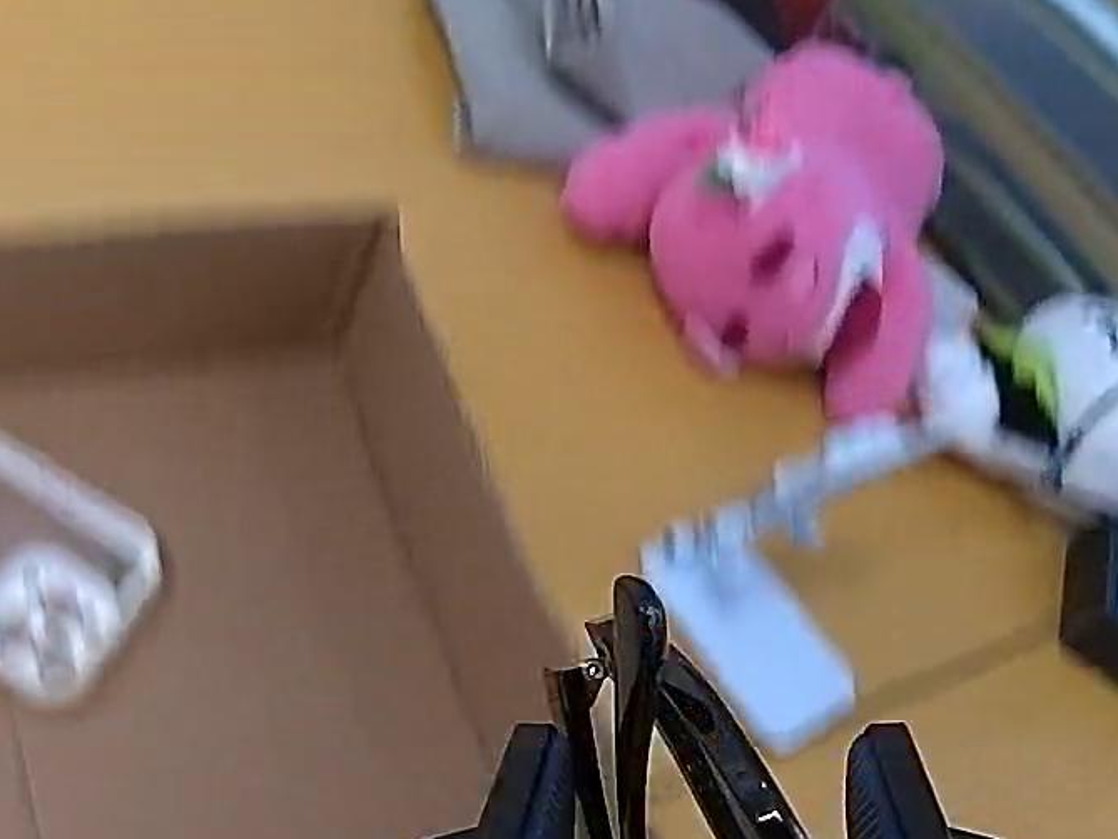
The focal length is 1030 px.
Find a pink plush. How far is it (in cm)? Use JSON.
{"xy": [779, 216], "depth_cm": 52.1}
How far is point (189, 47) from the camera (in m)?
0.540
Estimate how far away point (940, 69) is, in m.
0.827
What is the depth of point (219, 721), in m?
0.313
